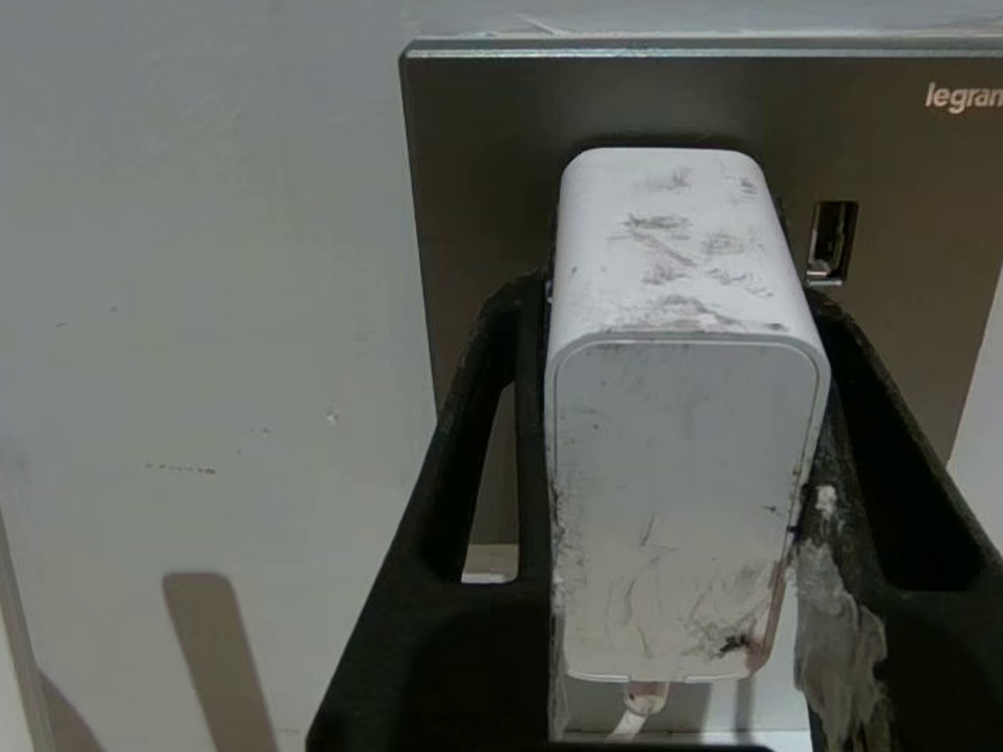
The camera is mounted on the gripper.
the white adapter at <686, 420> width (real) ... 0.030 m
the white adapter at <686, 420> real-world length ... 0.071 m
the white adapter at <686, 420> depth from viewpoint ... 0.101 m
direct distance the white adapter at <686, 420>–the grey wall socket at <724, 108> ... 0.044 m
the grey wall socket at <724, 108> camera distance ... 0.120 m
